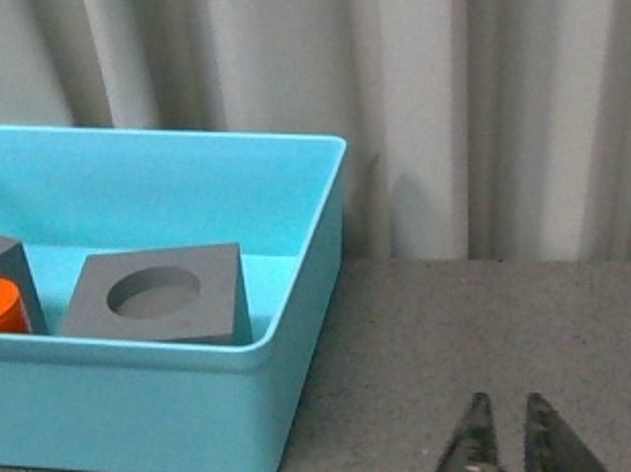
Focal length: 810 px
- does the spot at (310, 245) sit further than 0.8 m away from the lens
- no
